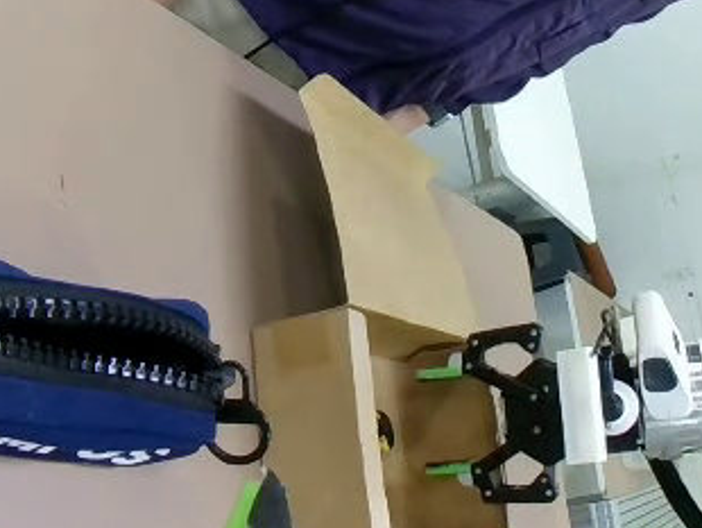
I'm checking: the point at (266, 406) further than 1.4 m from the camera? nope
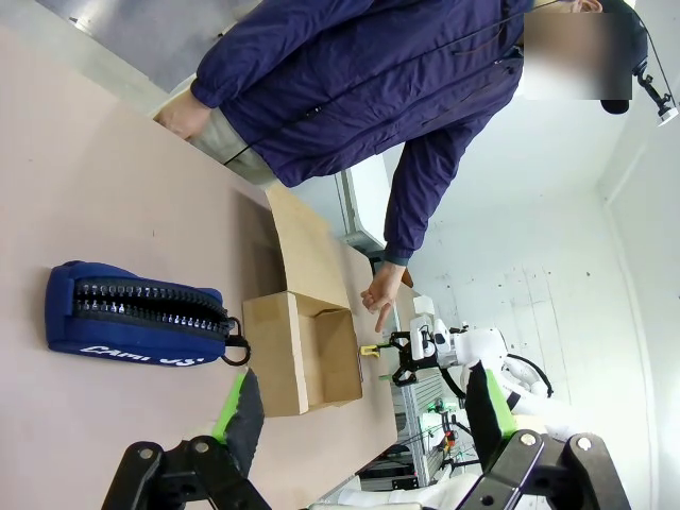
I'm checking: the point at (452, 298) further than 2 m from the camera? yep
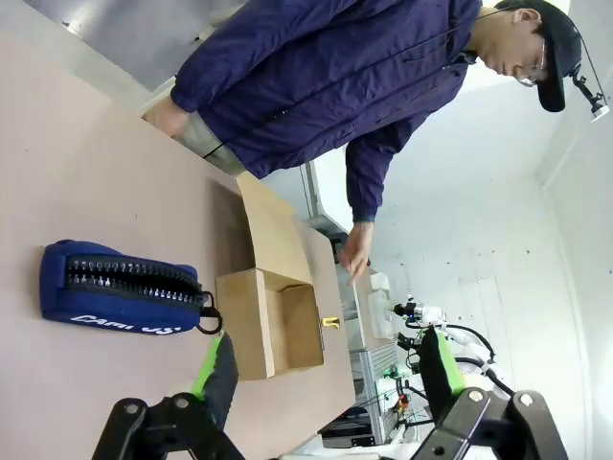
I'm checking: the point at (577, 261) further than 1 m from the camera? yep
